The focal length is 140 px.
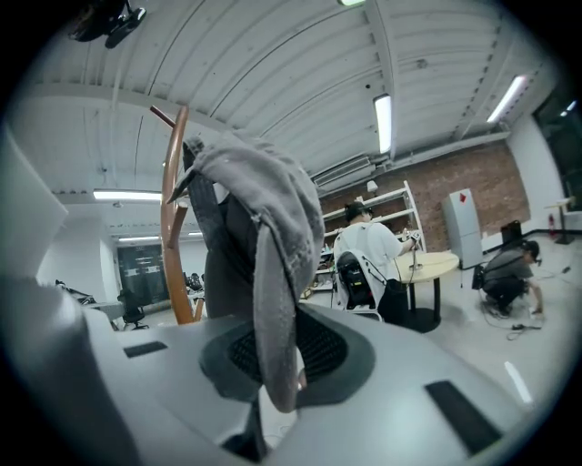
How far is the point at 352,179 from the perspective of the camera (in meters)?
3.008

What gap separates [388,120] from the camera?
3.889 feet

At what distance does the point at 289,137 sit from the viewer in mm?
1797

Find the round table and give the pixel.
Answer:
[436, 265]

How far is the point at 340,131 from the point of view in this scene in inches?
70.68

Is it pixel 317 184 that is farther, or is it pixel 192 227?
pixel 192 227

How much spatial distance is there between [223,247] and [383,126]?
7.116ft

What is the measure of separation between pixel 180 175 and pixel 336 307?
11.627ft

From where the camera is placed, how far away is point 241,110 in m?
1.174

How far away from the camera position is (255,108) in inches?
47.34

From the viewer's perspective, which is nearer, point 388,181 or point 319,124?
point 319,124

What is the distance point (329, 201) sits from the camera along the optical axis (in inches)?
138.08

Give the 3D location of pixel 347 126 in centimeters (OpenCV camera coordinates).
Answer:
(85.2, -163.0, 170.2)

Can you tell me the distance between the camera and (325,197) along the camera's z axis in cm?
357.9

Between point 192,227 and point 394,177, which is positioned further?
point 192,227

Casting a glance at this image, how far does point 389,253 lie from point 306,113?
5.991ft

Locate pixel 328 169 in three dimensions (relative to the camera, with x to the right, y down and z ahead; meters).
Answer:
(0.783, -1.364, 2.723)

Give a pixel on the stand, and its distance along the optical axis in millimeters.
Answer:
[174, 227], 176 millimeters

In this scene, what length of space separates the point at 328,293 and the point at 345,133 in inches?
127.70
